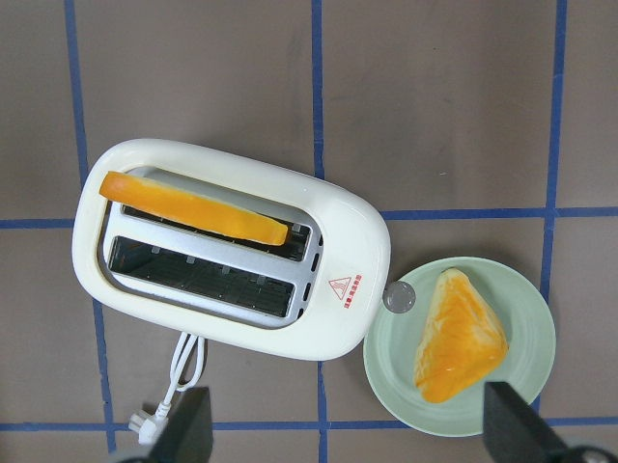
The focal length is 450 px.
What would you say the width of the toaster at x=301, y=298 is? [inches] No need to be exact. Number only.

5

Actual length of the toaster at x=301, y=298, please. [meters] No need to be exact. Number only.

0.22

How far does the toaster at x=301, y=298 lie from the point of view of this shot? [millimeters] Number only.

317

